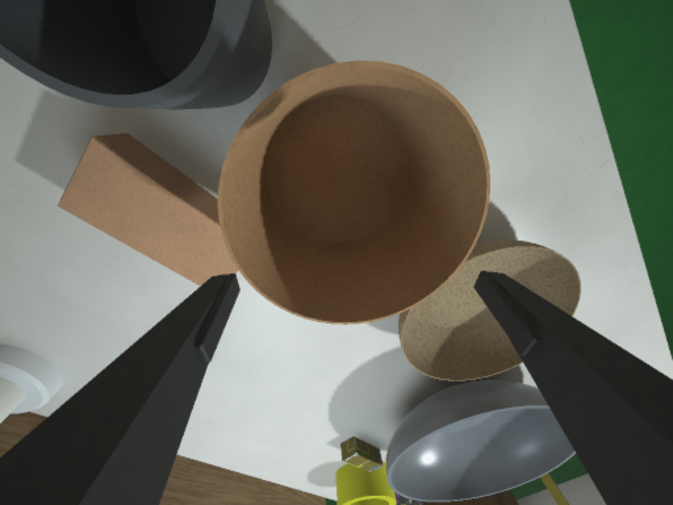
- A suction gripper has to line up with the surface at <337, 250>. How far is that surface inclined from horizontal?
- approx. 88°
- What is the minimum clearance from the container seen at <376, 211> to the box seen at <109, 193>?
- approx. 2.0 cm
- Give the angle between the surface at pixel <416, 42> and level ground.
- approx. 0°
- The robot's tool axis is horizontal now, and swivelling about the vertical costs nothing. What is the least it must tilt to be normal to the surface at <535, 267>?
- approx. 46°
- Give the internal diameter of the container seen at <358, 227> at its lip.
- approx. 11.3 cm
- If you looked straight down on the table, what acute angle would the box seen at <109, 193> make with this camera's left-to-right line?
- approx. 44°
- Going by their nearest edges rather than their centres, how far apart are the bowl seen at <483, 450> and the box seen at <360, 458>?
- approx. 3.8 cm
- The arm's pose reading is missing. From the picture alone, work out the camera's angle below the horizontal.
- approx. 61°
